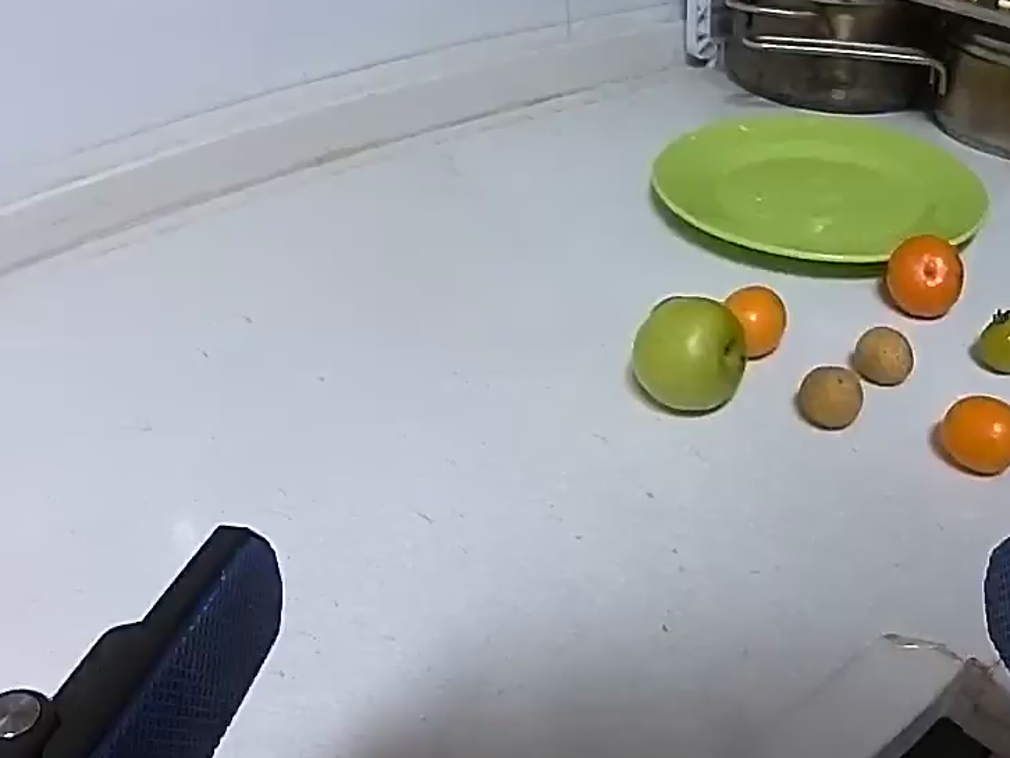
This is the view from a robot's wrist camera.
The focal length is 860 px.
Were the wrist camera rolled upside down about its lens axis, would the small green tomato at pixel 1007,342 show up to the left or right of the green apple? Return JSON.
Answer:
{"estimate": "left"}
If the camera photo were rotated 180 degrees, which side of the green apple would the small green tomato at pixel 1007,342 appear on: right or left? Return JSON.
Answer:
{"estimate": "left"}
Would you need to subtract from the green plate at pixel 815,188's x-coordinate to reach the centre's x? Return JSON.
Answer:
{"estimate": "yes"}
